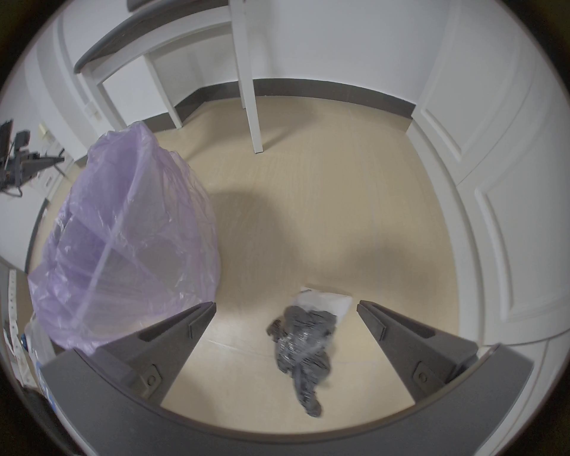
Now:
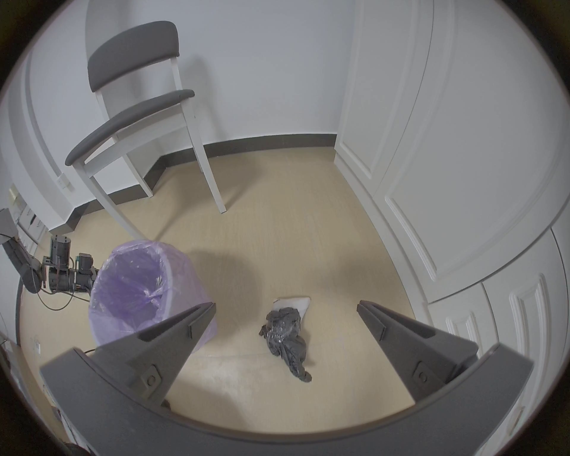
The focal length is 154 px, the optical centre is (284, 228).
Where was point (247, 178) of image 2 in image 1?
[297, 121]
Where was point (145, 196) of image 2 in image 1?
[173, 127]
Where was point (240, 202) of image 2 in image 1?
[284, 144]
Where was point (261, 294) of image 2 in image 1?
[284, 273]
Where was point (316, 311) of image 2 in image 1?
[354, 319]
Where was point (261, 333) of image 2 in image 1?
[270, 331]
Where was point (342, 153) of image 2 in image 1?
[422, 123]
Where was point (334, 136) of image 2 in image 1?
[412, 106]
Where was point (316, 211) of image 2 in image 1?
[381, 180]
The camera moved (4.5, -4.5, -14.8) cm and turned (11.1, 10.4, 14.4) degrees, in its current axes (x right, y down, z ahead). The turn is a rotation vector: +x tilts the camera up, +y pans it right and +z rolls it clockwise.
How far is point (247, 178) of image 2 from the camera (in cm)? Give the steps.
Same point in image 1: (297, 121)
Lens distortion: too large to triangulate
Depth by eye ≈ 72.6 cm
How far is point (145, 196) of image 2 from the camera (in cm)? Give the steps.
Same point in image 1: (173, 127)
Lens distortion: too large to triangulate
Depth by eye ≈ 66.0 cm
